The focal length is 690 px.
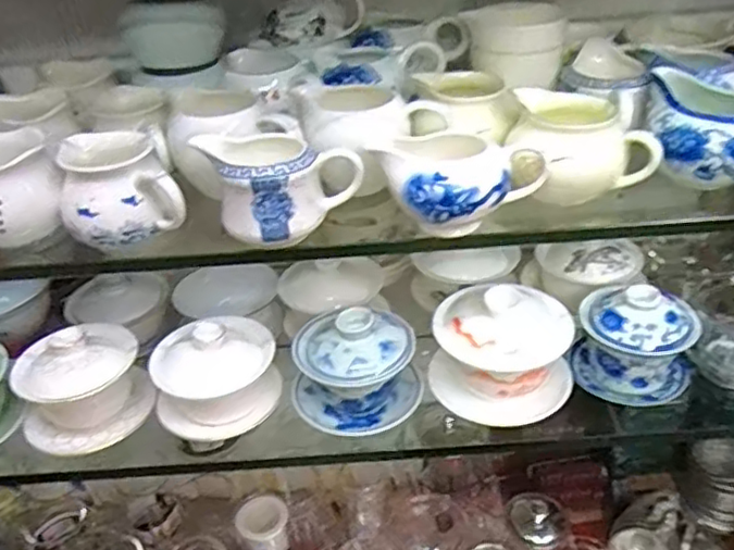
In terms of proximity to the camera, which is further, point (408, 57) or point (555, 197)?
point (408, 57)

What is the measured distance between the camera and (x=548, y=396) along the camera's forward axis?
1.778 ft

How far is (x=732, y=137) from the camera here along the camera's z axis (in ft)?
1.467

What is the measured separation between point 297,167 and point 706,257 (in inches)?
17.00

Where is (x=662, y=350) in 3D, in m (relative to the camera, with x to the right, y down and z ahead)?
(0.216, 0.055, 0.507)

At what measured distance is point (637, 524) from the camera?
0.808 metres

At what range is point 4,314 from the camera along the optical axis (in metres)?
0.592

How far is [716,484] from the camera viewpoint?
0.728m

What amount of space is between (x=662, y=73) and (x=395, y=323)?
0.876 ft

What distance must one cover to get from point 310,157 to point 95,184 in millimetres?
141

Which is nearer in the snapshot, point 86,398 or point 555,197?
point 555,197

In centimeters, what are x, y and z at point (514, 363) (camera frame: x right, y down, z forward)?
(10.8, 6.5, 50.7)

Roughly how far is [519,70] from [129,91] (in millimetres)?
309

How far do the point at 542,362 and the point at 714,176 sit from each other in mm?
171

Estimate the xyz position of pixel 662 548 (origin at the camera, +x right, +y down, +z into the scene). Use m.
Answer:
(0.350, 0.324, 0.820)

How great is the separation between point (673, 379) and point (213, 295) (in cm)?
41.0

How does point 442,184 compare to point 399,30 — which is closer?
point 442,184

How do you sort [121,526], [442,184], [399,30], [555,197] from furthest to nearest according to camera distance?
1. [121,526]
2. [399,30]
3. [555,197]
4. [442,184]

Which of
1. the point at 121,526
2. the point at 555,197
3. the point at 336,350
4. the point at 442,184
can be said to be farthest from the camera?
the point at 121,526

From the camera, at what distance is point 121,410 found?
554 mm

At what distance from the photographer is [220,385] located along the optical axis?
1.672 ft

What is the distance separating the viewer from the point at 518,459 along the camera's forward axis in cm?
92.3

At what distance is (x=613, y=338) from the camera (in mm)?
518
